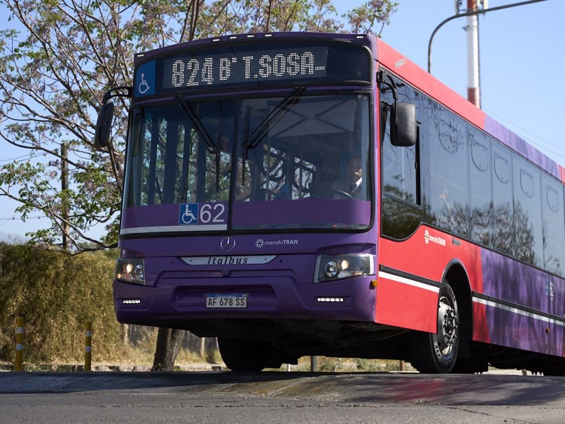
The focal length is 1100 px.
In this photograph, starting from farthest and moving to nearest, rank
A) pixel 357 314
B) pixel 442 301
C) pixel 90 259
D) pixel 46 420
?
1. pixel 90 259
2. pixel 442 301
3. pixel 357 314
4. pixel 46 420

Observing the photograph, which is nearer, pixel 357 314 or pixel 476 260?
pixel 357 314

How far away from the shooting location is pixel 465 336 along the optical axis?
521 inches

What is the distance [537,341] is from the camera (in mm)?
16331

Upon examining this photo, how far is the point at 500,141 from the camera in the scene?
1531 cm

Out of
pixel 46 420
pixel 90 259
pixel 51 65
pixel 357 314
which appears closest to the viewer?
pixel 46 420

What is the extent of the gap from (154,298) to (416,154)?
332 centimetres

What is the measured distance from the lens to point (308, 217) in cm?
1062

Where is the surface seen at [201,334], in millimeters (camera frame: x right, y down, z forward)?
(-920, 1385, 12465)

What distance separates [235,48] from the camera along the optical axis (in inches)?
455

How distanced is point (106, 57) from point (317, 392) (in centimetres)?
1316

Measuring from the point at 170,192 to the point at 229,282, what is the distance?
118 cm

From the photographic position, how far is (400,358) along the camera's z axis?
1327cm

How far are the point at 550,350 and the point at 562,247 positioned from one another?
6.19 feet

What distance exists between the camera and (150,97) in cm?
1166

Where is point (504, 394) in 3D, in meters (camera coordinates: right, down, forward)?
(1.77, 1.46, 8.75)

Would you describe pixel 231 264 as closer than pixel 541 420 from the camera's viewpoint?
No

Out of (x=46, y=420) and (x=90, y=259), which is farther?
(x=90, y=259)

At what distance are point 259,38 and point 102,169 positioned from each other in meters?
9.73

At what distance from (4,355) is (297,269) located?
524 inches

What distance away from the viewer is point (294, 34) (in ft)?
37.3

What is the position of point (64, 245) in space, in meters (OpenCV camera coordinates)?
(-4.49, 0.70, 22.73)

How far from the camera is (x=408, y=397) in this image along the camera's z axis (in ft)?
28.9
